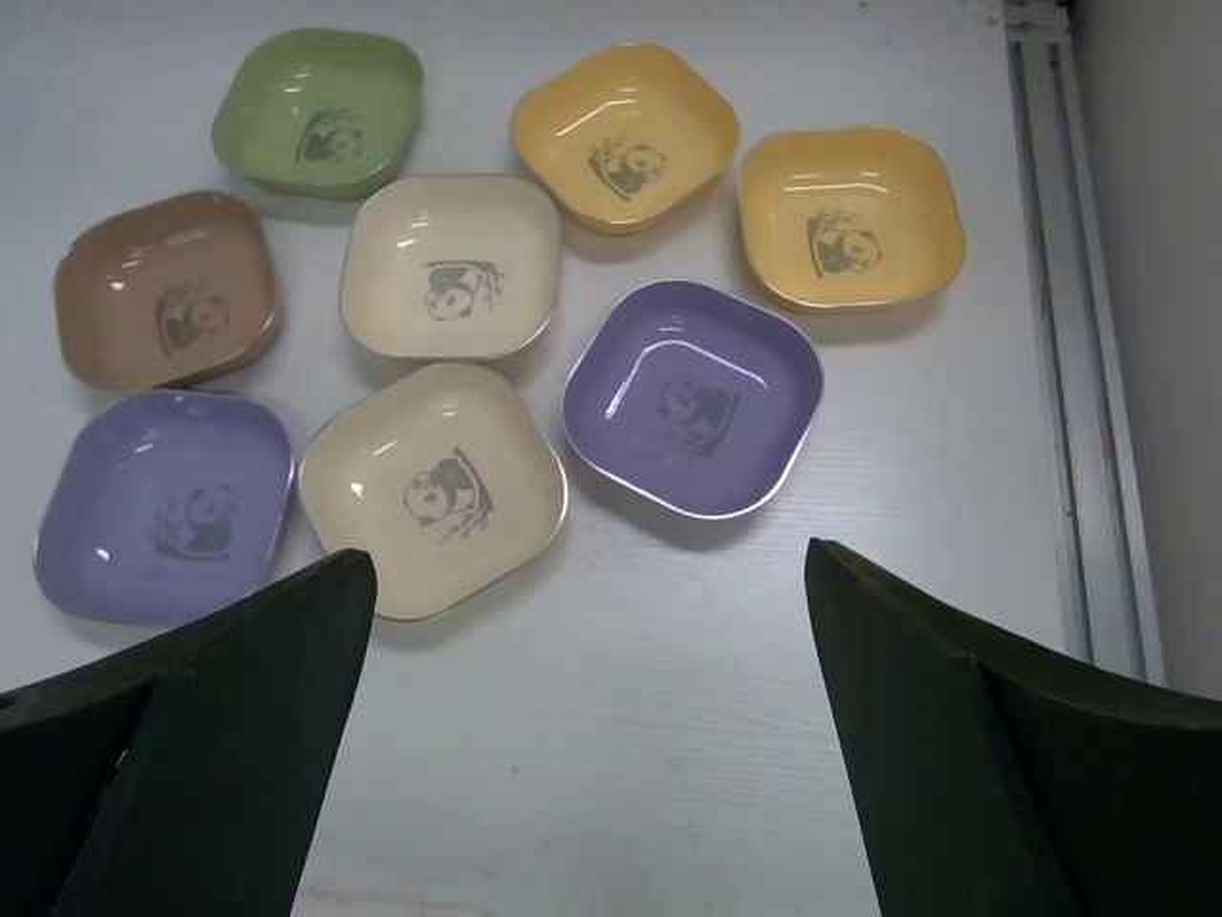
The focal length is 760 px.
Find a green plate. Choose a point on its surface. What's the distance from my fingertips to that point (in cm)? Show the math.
Where the fingertips would meet: pixel (588, 561), depth ≈ 14.9 cm
Green plate: pixel (316, 119), depth ≈ 58.1 cm
Forward = object depth - fingertip depth = 58.1 - 14.9 = 43.2 cm
Right of the fingertips ≈ -22.7 cm
Down from the fingertips ≈ -28.7 cm
Straight-line distance = √(forward² + right² + down²) = √(43.2² + (-22.7)² + (-28.7)²) = 56.6 cm
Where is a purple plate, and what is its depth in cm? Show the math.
Location: (694, 390)
Edges: (590, 345), (797, 448)
Size in the image = √((797 - 590)² + (448 - 345)²) = 231 px
Actual size ≈ 14.2 cm
Depth = focal length · actual size / size in the image = 760 · 14.2 / 231 = 46.7 cm
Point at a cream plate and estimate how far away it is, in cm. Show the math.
Location: (434, 476)
Edges: (326, 551), (534, 426)
Size in the image = √((534 - 326)² + (551 - 426)²) = 243 px
Actual size ≈ 14.4 cm
Depth = focal length · actual size / size in the image = 760 · 14.4 / 243 = 45.0 cm
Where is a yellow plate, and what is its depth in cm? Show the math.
Location: (625, 134)
Edges: (578, 64), (676, 203)
Size in the image = √((676 - 578)² + (203 - 64)²) = 170 px
Actual size ≈ 12.8 cm
Depth = focal length · actual size / size in the image = 760 · 12.8 / 170 = 57.2 cm
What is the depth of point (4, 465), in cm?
49.1
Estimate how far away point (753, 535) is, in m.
0.459
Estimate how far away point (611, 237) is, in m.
0.535
